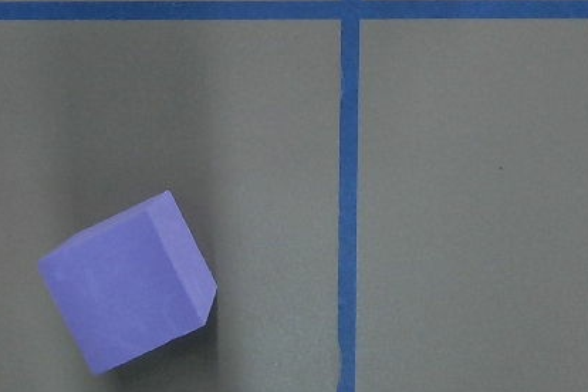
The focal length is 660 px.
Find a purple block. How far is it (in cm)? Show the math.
Pixel: (131, 280)
Endpoints: (63, 318), (199, 250)
Apparent span = sqrt((199 - 63)^2 + (318 - 250)^2) = 152 px
Real span: about 7.7 cm
Depth = focal length * real span / apparent span = 660 * 7.7 / 152 = 33.4 cm
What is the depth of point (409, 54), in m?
0.355
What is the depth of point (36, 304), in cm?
37.5
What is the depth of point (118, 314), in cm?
30.7
